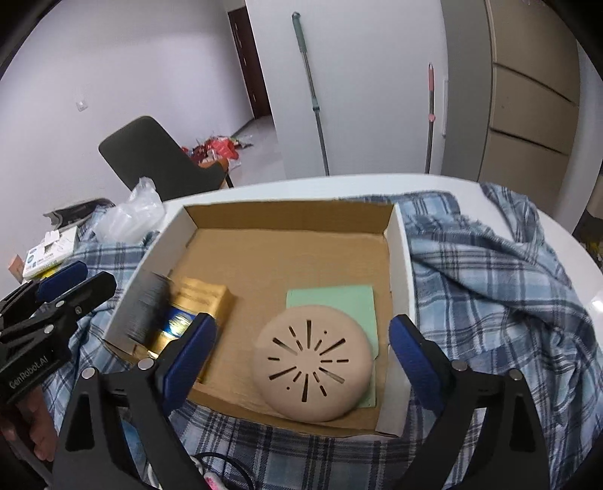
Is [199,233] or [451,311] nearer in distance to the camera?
[451,311]

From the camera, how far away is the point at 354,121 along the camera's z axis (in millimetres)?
1056

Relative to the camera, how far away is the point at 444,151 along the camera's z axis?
1.025 metres

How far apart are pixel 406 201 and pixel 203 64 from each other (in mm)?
3223

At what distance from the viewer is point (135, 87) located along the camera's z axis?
1243 mm

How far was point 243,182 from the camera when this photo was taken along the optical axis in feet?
6.614

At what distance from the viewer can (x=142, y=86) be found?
51.90 inches

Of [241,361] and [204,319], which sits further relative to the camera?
[241,361]

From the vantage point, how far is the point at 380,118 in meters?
1.011

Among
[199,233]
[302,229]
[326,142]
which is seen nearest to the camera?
[302,229]

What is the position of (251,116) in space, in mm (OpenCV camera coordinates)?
(-848, -2365, 3507)

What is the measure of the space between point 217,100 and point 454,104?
287.7 centimetres

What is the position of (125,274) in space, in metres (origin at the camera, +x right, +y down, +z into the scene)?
(-0.215, 0.029, 0.224)

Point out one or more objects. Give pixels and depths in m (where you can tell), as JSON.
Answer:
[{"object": "plaid shirt", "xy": [489, 286], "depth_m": 0.143}, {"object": "green cloth", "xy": [338, 305]}, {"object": "cardboard box", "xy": [400, 264], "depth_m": 0.163}]

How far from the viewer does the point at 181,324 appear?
6.65 inches

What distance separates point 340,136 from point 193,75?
7.350 feet

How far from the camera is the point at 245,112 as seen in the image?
10.714 feet

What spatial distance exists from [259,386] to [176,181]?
92.5cm
